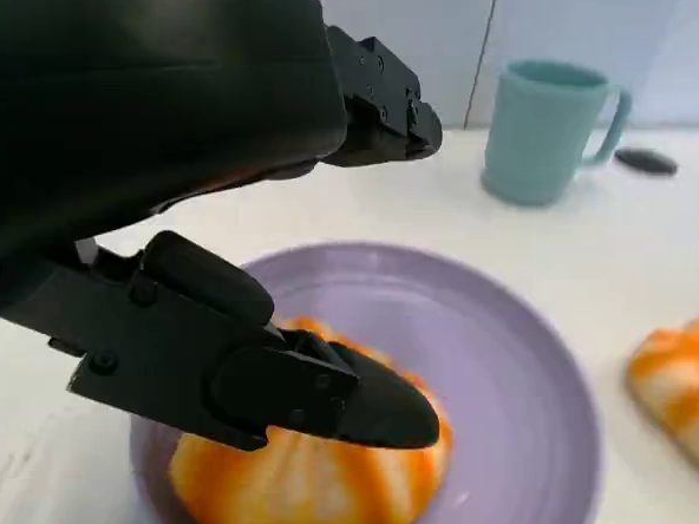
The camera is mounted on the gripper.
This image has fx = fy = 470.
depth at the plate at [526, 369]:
0.23 metres
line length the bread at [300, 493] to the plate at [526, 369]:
0.14 metres
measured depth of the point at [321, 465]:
0.15 metres
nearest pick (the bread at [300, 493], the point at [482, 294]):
the bread at [300, 493]
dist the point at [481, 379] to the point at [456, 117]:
0.32 metres
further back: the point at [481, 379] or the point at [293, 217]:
the point at [293, 217]
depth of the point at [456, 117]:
0.48 metres
